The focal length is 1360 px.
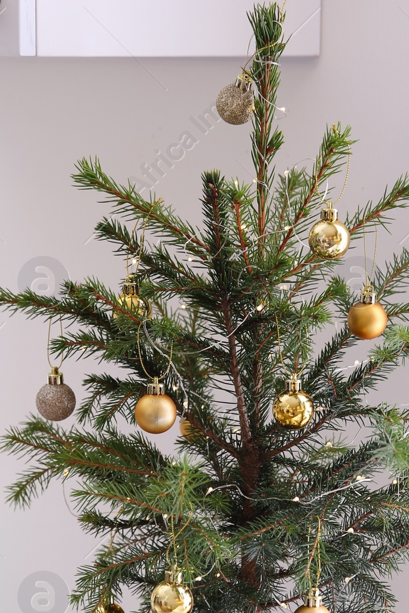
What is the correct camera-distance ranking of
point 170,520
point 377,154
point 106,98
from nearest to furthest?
point 170,520 < point 377,154 < point 106,98

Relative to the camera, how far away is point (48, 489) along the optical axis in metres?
1.45

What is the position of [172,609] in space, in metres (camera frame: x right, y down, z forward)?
(-0.02, 0.19, 0.82)

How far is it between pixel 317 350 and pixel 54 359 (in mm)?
368

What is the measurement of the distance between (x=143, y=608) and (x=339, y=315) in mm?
289

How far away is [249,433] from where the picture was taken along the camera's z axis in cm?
93

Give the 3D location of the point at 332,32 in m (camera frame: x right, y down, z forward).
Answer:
(0.11, -0.23, 1.16)

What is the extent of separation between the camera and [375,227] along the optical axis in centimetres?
114

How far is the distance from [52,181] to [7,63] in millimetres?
137

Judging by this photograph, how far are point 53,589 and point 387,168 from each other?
622 millimetres

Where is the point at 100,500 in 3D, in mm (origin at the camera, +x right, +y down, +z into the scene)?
(-71, 131, 913)

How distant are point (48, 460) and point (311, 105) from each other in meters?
0.43

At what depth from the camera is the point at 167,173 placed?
1.30m

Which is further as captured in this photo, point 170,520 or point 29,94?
point 29,94

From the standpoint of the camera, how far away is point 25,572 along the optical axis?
150cm

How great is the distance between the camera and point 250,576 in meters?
0.93

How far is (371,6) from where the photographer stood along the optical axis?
113cm

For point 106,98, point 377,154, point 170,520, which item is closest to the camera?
point 170,520

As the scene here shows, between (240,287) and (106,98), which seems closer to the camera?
(240,287)

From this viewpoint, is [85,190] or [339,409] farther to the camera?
[85,190]

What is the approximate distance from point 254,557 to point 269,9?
348 millimetres

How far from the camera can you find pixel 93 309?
0.92m

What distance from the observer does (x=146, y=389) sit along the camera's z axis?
0.91 metres
